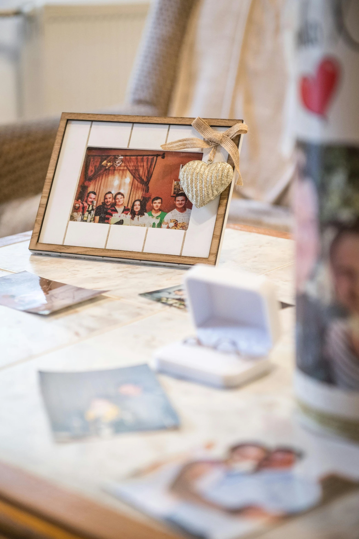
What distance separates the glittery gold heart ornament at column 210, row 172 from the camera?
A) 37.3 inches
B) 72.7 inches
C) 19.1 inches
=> A
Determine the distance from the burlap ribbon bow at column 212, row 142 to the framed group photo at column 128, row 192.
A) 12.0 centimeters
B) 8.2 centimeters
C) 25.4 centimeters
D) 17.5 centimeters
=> A
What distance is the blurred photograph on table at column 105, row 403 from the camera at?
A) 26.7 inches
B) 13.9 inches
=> A
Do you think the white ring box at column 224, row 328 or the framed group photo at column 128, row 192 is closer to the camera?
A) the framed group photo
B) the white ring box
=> B
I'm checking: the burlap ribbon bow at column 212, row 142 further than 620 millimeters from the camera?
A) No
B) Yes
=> B
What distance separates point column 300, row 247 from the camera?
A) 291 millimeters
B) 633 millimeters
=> B
